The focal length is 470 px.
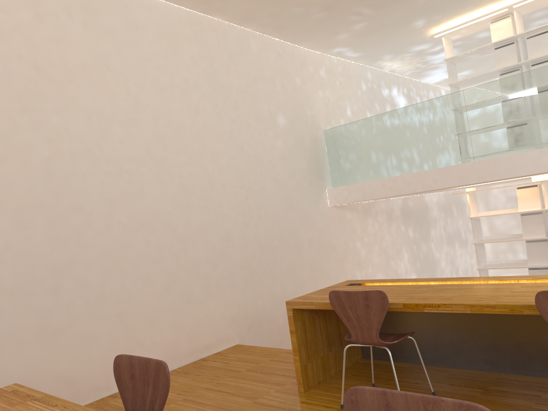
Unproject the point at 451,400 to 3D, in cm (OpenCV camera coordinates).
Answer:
(40, 43, 106)

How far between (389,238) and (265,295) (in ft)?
9.18

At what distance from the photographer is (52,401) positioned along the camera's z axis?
1.75 m

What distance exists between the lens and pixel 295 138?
5.76 metres

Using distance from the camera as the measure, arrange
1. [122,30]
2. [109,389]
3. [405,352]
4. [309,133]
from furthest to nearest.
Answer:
1. [309,133]
2. [122,30]
3. [109,389]
4. [405,352]

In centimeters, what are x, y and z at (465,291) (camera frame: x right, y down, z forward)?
(107, 48, 265)

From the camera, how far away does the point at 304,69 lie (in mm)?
6076

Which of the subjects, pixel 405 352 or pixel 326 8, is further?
pixel 326 8

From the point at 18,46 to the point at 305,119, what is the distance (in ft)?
11.0

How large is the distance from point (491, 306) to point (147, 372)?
161 cm

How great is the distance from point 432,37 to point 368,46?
0.82 meters

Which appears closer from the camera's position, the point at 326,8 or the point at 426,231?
the point at 326,8

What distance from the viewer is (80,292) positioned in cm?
359

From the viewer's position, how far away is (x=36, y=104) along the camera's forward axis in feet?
11.6

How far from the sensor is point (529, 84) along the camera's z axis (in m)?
4.55

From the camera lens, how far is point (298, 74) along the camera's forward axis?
5963 mm

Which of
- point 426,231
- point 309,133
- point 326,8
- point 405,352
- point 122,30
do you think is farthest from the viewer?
point 426,231

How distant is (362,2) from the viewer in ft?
16.7

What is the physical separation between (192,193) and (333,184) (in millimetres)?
2260

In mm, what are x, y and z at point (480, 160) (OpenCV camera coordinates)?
(2135, -467, 4898)

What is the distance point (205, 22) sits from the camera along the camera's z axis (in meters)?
4.91

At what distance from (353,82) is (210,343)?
171 inches

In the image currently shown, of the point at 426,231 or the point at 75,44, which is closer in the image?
the point at 75,44
